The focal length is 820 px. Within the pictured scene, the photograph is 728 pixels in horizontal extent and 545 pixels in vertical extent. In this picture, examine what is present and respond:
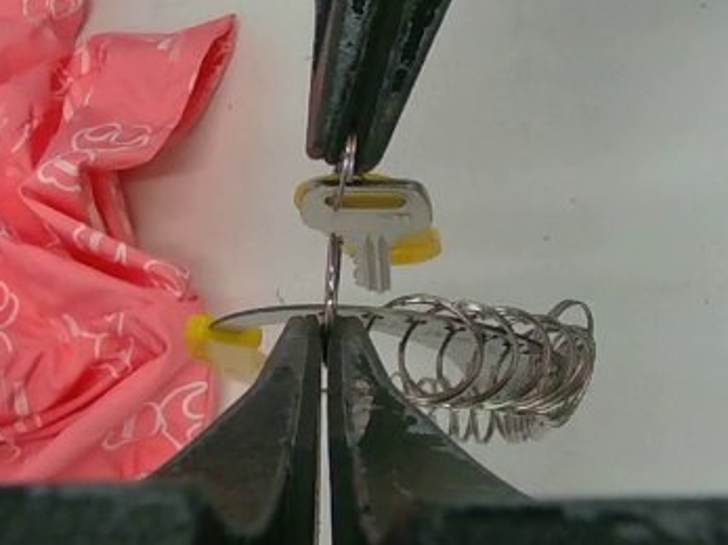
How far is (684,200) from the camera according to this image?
0.349 metres

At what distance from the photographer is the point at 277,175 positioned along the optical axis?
0.441 meters

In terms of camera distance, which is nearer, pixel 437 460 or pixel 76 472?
pixel 437 460

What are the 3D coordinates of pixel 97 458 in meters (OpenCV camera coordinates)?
(-0.127, 0.088, 0.390)

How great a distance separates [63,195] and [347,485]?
360 millimetres

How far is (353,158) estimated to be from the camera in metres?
0.136

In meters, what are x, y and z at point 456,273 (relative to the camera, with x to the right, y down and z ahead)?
(0.042, 0.000, 0.382)

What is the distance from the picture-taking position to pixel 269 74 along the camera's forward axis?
46.5 cm

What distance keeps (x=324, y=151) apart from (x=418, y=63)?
0.071ft

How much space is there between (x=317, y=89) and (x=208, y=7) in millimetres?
408

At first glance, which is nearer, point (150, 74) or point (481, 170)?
point (481, 170)

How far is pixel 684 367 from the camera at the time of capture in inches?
13.00

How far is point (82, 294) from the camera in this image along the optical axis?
397mm

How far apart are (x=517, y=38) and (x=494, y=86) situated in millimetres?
28

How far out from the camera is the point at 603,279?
0.353 metres

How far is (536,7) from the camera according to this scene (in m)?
0.405

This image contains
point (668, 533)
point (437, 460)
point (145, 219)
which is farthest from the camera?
point (145, 219)

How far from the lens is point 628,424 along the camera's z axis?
33.3 centimetres

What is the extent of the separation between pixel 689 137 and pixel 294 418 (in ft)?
1.011

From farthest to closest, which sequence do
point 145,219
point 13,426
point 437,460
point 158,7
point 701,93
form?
1. point 158,7
2. point 145,219
3. point 13,426
4. point 701,93
5. point 437,460

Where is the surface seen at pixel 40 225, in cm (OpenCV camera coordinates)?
(-16.9, -2.5, 42.1)

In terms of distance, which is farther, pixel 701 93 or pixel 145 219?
pixel 145 219

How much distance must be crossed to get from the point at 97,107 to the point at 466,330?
356mm
